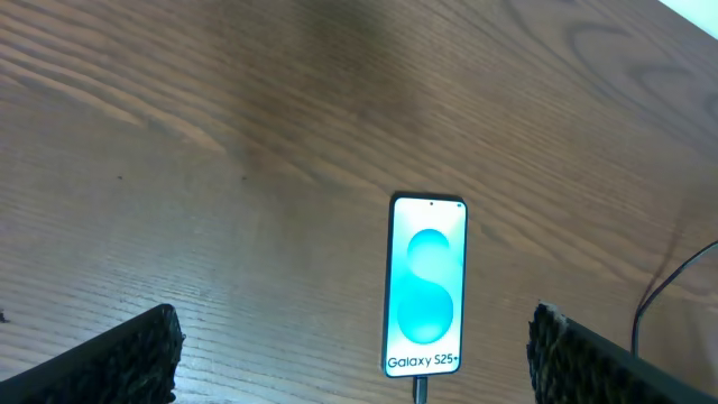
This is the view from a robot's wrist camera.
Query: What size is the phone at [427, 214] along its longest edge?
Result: around 0.159 metres
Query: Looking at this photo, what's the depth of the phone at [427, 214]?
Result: around 0.324 metres
